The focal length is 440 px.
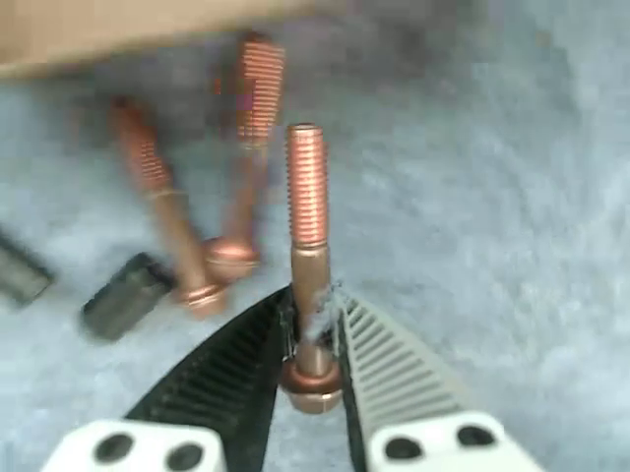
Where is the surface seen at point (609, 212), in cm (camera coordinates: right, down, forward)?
(9.7, -0.8, 14.7)

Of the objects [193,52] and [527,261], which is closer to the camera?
[193,52]

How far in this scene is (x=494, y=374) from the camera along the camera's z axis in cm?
17.6

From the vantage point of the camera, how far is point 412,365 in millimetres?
94

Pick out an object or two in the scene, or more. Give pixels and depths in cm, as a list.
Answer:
- copper bolt [306, 197]: 10.9 cm
- dark sleeve [128, 294]: 15.1 cm

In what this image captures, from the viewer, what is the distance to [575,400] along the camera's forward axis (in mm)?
179

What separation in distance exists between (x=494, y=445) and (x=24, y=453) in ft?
0.72

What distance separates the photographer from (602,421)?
0.18 metres

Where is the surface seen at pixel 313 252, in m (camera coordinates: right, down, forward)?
(-0.001, 0.004, 0.114)

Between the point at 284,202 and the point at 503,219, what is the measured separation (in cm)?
7.4

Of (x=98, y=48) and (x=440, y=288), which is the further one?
(x=440, y=288)

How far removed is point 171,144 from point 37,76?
1.65 inches

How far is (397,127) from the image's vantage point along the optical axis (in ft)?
0.46

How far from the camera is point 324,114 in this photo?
0.14 meters

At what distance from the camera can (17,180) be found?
5.98 inches

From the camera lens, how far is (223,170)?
147mm

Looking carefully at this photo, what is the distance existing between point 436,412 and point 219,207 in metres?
0.10

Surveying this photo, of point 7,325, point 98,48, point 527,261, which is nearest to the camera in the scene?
point 98,48
